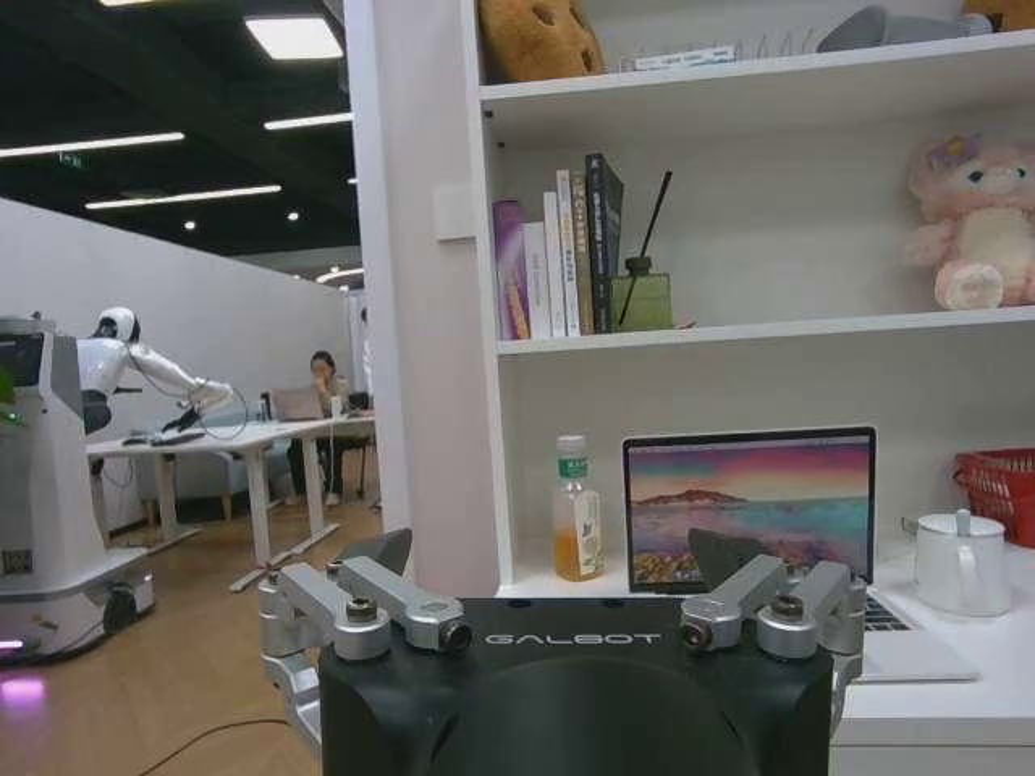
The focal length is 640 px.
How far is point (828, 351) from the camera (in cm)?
106.9
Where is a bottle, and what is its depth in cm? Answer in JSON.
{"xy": [576, 505], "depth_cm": 88.9}
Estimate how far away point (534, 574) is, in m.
0.938
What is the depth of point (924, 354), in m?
1.054
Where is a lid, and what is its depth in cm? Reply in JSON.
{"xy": [943, 524], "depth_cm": 74.7}
